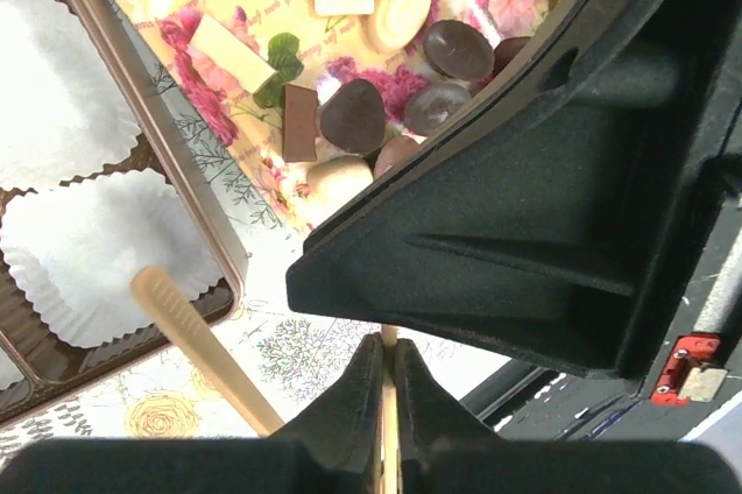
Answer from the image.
In the photo, the flowered tray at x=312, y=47 is found to the left of the gripper.
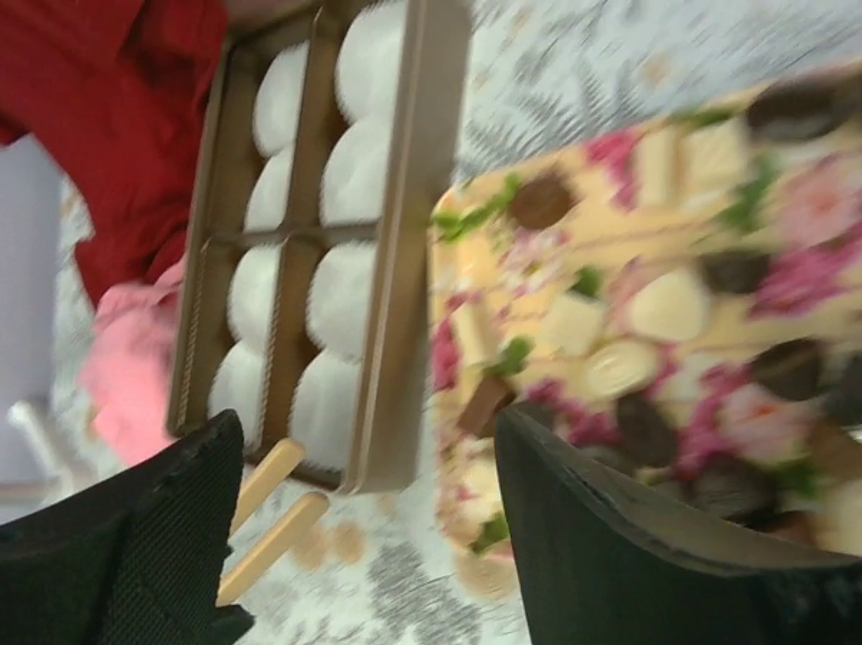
In the photo, the flower-patterned tray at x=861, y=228 is found to the right of the gripper.
